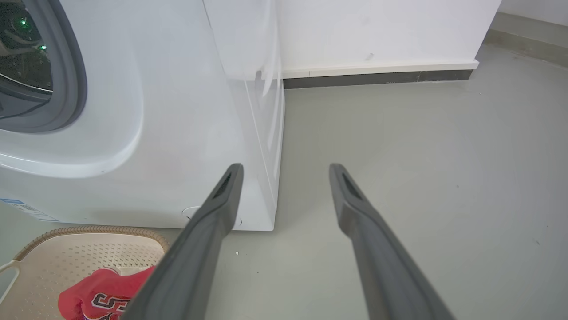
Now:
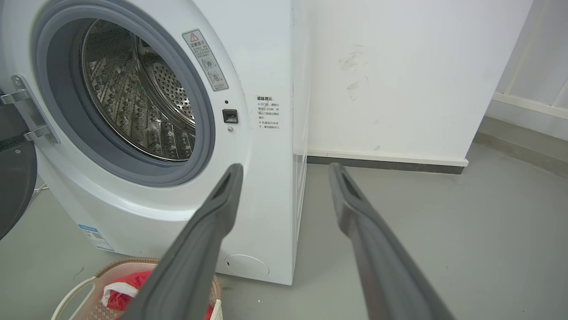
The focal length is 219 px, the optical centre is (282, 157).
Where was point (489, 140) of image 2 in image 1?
[500, 39]
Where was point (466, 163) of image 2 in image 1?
[475, 65]
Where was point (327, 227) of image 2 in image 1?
[313, 159]
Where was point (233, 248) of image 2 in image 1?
[188, 202]
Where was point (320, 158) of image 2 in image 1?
[301, 80]
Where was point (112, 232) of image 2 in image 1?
[38, 201]
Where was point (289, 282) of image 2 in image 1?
[270, 228]
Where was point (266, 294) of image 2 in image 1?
[244, 245]
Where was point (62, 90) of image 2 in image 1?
out of view
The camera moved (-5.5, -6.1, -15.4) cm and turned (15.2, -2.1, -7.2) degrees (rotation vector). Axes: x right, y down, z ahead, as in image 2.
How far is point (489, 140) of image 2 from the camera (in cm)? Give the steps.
Match in image 1: (500, 39)
Lens distortion: too large to triangulate
Estimated depth ≈ 114.1 cm
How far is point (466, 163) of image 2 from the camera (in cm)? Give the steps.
Match in image 1: (475, 65)
Lens distortion: too large to triangulate
Estimated depth ≈ 90.2 cm
